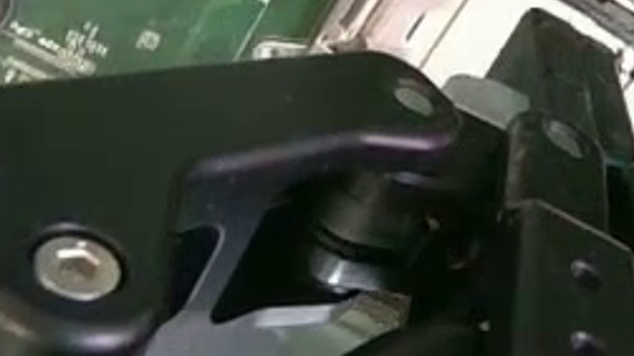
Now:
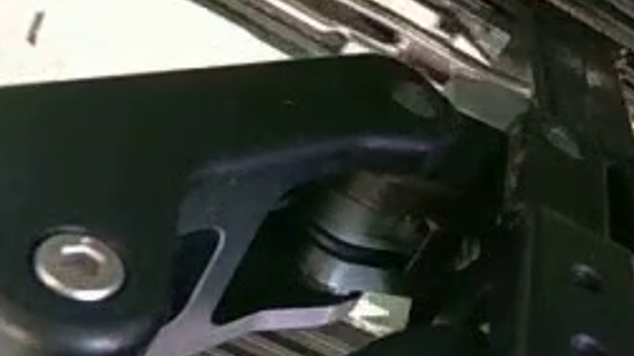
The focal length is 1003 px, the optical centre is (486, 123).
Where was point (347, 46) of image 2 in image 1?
out of view
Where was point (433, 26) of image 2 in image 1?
out of view
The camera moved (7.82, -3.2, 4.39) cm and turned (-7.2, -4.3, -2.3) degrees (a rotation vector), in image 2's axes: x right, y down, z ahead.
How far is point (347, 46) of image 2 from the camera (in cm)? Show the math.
In image 1: out of view, so can't triangulate
Estimated depth ≈ 16.5 cm
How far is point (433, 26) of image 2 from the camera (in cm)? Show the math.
In image 1: out of view, so can't triangulate
Estimated depth ≈ 16.5 cm
